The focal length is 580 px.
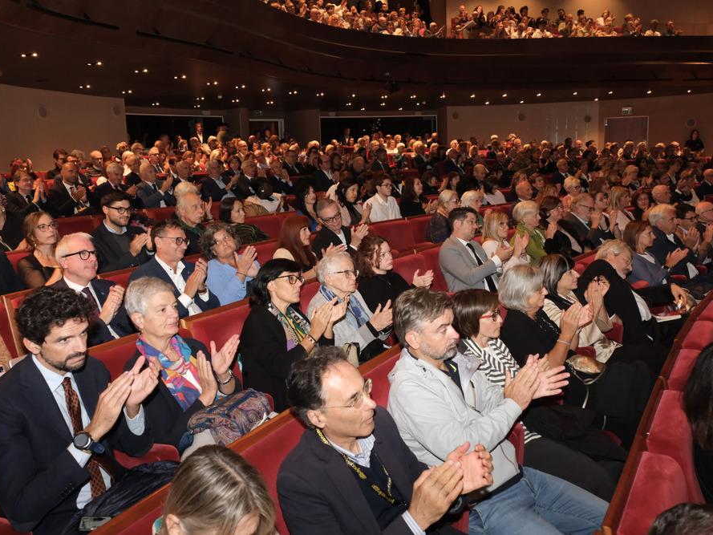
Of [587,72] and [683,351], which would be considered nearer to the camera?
[683,351]

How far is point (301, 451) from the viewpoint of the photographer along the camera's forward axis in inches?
66.6

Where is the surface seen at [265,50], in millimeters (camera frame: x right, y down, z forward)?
(-1669, -3954, 10665)

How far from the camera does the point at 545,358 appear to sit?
7.96 feet

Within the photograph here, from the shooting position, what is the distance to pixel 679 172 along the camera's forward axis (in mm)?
10582

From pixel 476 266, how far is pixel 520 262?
0.33 meters

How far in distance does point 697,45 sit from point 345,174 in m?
11.7

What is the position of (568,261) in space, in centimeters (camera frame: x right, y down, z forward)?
(144, -4, 396)

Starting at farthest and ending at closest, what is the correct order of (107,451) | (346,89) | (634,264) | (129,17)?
1. (346,89)
2. (129,17)
3. (634,264)
4. (107,451)

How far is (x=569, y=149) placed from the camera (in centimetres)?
1378

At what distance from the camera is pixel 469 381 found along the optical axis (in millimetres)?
2384

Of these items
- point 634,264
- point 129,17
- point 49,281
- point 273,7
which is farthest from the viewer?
point 273,7

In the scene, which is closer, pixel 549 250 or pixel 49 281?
pixel 49 281

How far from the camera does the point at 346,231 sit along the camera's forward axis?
17.2 feet

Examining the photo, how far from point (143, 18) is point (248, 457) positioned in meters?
7.80

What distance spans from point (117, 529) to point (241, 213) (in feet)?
12.8

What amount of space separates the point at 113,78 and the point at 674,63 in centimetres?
1327

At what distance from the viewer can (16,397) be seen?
1897 mm

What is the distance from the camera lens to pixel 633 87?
16135 millimetres

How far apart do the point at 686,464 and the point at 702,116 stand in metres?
19.9

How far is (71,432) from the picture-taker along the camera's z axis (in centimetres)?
201

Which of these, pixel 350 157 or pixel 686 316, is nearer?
pixel 686 316

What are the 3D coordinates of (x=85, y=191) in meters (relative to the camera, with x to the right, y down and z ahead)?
(-3.10, -0.87, 6.69)
